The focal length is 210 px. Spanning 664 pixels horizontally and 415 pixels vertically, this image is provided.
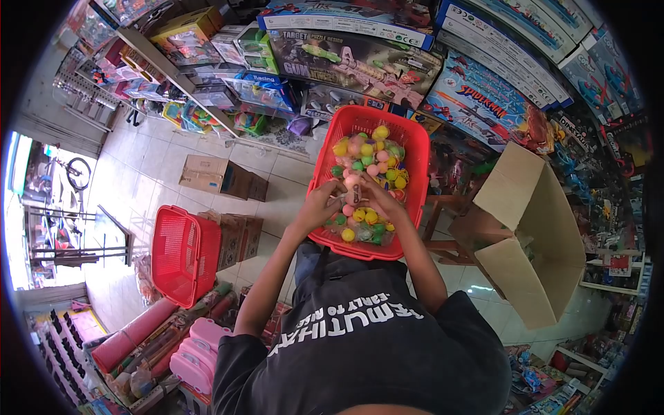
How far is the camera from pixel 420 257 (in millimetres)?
430

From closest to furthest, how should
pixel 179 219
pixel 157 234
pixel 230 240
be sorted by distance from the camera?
pixel 157 234
pixel 179 219
pixel 230 240

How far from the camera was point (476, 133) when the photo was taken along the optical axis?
521mm

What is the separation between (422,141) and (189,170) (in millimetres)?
1052

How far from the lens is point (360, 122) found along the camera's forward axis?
84.1 centimetres

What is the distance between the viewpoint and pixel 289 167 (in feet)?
4.854

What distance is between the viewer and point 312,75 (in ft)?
1.808

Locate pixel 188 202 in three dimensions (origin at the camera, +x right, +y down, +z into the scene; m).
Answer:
(-1.224, -0.046, 1.502)

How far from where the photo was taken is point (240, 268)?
1472 mm

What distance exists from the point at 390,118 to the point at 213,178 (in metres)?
0.809

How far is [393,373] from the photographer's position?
0.513ft

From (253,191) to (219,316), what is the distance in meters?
0.780

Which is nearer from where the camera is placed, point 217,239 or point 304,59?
point 304,59

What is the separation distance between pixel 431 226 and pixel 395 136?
0.653 m

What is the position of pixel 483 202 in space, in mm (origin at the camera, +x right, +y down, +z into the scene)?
(363, -15, 422)

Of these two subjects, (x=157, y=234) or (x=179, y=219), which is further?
(x=179, y=219)

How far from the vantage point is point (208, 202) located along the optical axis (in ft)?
4.896

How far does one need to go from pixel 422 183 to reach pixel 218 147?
1.557 metres

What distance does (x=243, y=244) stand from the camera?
46.87 inches

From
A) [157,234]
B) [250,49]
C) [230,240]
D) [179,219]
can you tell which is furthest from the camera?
[230,240]

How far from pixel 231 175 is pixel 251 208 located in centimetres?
54.6

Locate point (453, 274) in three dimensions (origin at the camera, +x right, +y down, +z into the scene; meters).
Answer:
(0.858, 0.472, 1.298)

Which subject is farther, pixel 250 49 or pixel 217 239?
pixel 217 239
